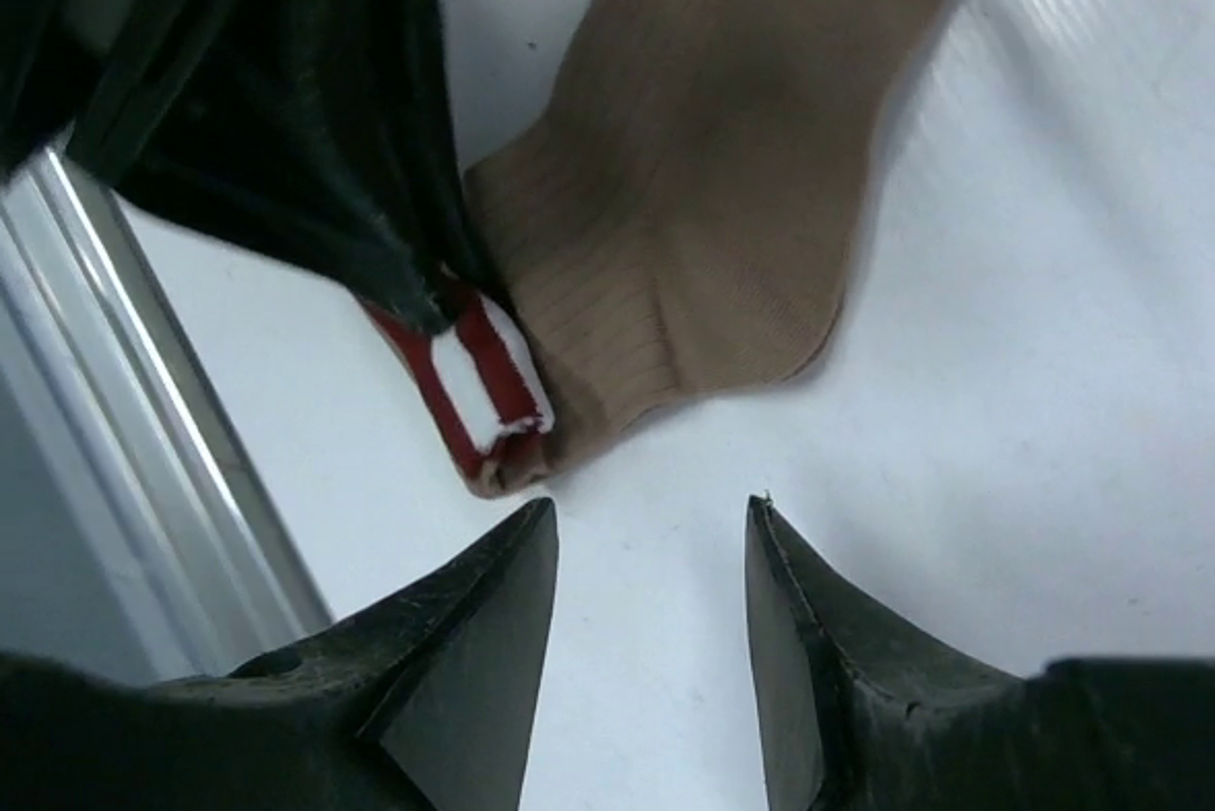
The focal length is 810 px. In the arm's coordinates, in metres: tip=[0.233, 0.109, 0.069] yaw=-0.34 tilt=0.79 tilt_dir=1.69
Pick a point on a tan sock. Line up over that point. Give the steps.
Tan sock: pixel (667, 219)
Going straight down, the gripper lands at: (761, 451)
Error right in the image ~ -0.025 m
Error up in the image ~ 0.058 m
Image right, in the arm's axes = (cos(yaw), sin(yaw)) = (cos(-0.34), sin(-0.34)) = (0.943, -0.333)
Image up, in the arm's axes = (-sin(yaw), cos(yaw)) = (0.333, 0.943)
Move = error right * image right + error up * image up = -0.025 * (0.943, -0.333) + 0.058 * (0.333, 0.943) = (-0.004, 0.063) m
Goal = tip + move = (0.233, 0.109) + (-0.004, 0.063) = (0.229, 0.172) m
Distance to move = sqrt((-0.004)**2 + 0.063**2) = 0.063 m
Already lined up (within 0.02 m)? 0.063 >= 0.02, so no
